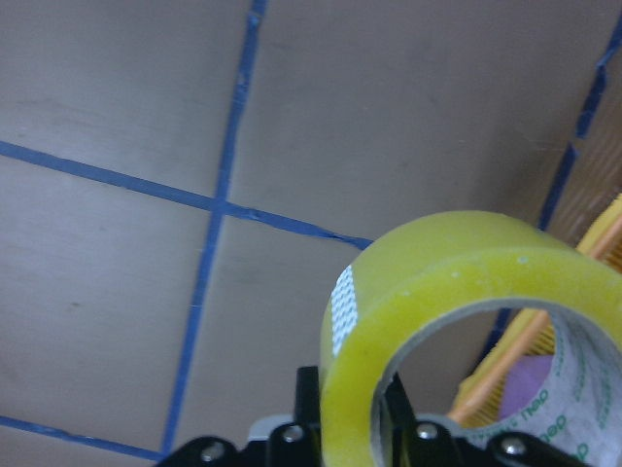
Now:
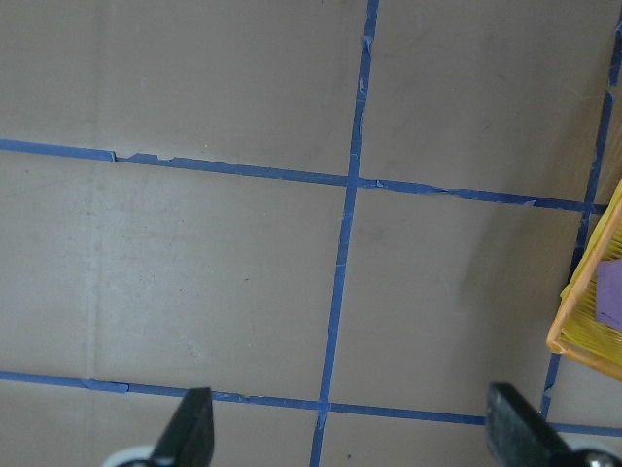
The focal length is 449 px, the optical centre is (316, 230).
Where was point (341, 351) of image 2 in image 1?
[188, 403]
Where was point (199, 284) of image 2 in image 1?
[16, 301]
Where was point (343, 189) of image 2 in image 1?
[206, 213]
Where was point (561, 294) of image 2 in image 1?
[461, 383]
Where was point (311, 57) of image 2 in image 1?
[175, 32]
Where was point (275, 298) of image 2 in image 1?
[110, 331]
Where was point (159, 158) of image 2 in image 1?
out of view
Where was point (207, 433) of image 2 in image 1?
on the gripper
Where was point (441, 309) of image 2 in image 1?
hidden
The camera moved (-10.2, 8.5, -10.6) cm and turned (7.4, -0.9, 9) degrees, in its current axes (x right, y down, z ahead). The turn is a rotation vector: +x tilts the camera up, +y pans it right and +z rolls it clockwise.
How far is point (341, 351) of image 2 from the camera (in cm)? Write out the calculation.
Match in image 1: (188, 403)
Lens distortion: small
Corrected for the turn = (188, 403) rotated by (-7.4, 0.9, -9) degrees = (223, 491)
Disparity in y = 491 - 351 = 140 px
Pixels from centre = 491 - 230 = 261 px
Depth = (focal length * move down - pixels from centre * move ahead) / disparity = (449 * 8.5 - 261 * (-10.6)) / 140 = (3816.5 - (-2766.6)) / 140 = 6583.1 / 140 = 47.0 cm
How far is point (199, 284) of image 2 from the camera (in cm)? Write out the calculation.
Match in image 1: (16, 301)
Lens distortion: small
Corrected for the turn = (16, 301) rotated by (-7.4, 0.9, -9) degrees = (35, 408)
Disparity in x = 35 - 199 = -164 px
Pixels from centre = 35 - 316 = -281 px
Depth = (focal length * move right - pixels from centre * move ahead) / disparity = (449 * (-10.2) - (-281) * (-10.6)) / (-164) = (-4579.8 - 2978.6) / (-164) = -7558.4 / (-164) = 46.1 cm
